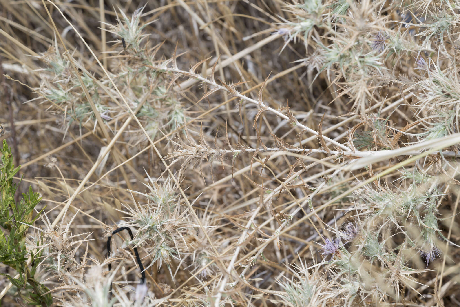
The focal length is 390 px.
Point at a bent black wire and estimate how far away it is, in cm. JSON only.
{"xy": [133, 248], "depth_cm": 59.8}
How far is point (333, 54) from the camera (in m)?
0.533
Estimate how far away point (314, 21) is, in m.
0.575
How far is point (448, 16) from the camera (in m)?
0.555
